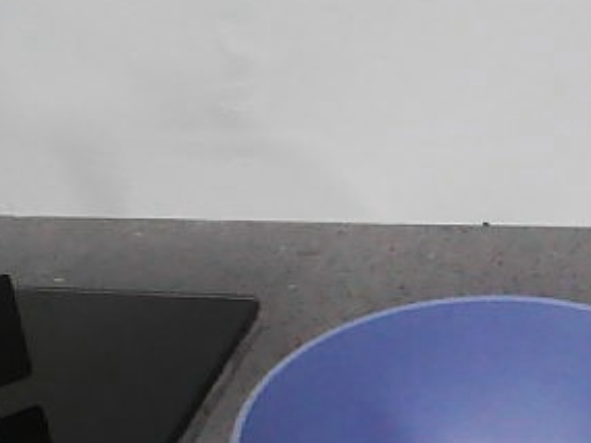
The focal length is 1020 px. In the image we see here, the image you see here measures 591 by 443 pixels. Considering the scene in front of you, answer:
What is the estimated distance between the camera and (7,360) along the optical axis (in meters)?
0.440

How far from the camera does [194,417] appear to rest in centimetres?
43.7

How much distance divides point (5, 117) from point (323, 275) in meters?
0.231

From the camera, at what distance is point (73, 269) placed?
0.582 meters

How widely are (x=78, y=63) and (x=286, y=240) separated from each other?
15.9 centimetres

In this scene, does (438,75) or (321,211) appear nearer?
(438,75)

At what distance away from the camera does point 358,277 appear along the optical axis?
533mm

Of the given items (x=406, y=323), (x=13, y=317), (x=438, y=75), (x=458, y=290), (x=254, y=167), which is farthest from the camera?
(x=254, y=167)

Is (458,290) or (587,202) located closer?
(458,290)

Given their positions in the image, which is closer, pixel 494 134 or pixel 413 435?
pixel 413 435

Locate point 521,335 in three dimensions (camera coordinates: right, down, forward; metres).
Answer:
(0.079, 0.040, 0.350)

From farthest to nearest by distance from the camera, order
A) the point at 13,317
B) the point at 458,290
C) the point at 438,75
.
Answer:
the point at 438,75
the point at 458,290
the point at 13,317

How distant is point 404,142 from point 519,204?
0.074m

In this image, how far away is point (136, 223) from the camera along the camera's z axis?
0.632m

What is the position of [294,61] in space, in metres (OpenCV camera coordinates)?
(0.000, -0.089, 0.569)

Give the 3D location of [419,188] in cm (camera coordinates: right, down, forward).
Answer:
(7.1, -1.9, 58.2)

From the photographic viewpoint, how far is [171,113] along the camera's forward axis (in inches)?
23.76

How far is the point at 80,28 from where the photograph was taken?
1.953 feet

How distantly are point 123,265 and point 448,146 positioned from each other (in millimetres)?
194

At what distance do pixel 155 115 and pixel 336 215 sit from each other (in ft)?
0.397

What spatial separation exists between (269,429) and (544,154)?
0.297 metres

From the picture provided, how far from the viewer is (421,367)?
35.5 cm

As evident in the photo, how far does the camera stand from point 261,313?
1.684ft
